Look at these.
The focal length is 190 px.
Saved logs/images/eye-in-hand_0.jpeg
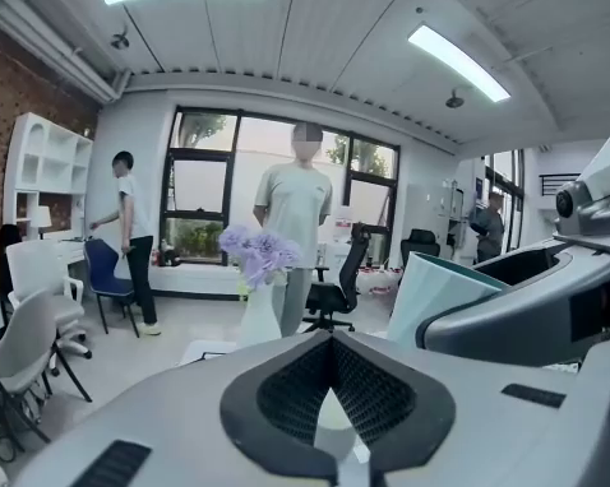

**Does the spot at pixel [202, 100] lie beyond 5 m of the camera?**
no

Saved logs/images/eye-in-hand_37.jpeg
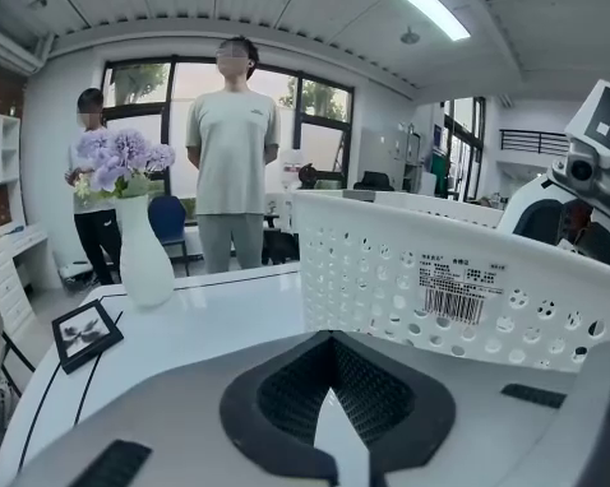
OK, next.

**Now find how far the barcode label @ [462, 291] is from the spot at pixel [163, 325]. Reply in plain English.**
A string stretched from the spot at pixel [163, 325] to the barcode label @ [462, 291] would measure 0.40 m.

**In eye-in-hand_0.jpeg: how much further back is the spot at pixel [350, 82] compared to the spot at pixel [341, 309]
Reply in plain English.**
Subtracting the depth of the spot at pixel [341, 309] from that of the spot at pixel [350, 82] gives 0.30 m.

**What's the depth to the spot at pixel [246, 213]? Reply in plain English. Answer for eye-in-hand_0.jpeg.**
The distance from the camera to the spot at pixel [246, 213] is 2.62 m.

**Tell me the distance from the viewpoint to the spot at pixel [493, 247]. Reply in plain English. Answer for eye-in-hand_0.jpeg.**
The spot at pixel [493, 247] has a depth from the camera of 2.00 m.

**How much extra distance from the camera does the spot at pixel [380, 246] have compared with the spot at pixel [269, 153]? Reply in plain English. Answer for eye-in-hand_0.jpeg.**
The range offset of the spot at pixel [380, 246] beyond the spot at pixel [269, 153] is 0.59 m.

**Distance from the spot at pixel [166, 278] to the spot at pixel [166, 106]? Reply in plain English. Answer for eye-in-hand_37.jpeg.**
As the crow flies, the spot at pixel [166, 106] to the spot at pixel [166, 278] is 2.62 m.

